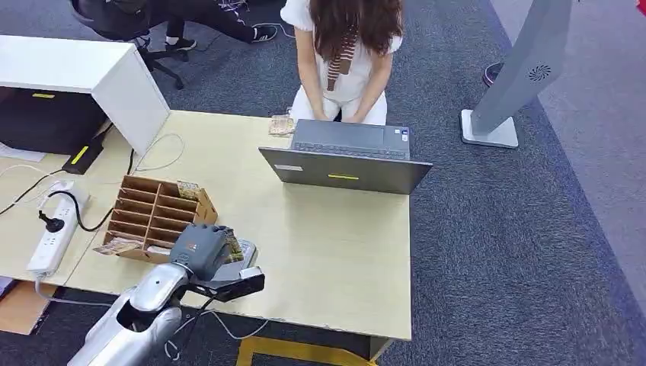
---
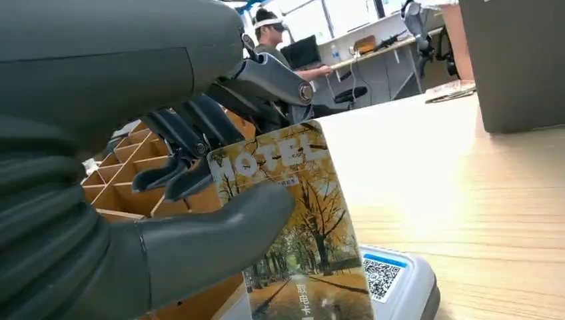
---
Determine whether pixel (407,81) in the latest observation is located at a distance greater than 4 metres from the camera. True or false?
false
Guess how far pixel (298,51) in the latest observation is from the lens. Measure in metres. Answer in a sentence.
The camera is 2.74 metres from pixel (298,51) in the latest observation.
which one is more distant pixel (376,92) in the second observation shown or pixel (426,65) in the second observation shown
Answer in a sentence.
I think pixel (376,92) in the second observation shown.
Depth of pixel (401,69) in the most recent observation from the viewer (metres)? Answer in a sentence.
It's about 2.36 metres away.
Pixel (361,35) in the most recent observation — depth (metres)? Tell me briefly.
About 2.60 metres.
